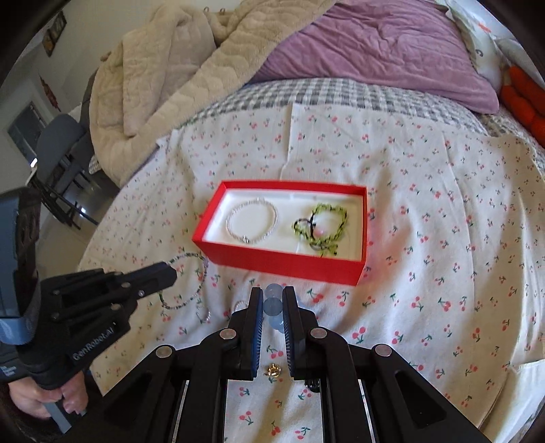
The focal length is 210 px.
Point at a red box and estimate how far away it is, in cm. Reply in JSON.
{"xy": [316, 268], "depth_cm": 19.4}
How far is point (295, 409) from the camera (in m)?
0.15
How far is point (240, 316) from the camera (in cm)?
8.9
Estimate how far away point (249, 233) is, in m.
0.23
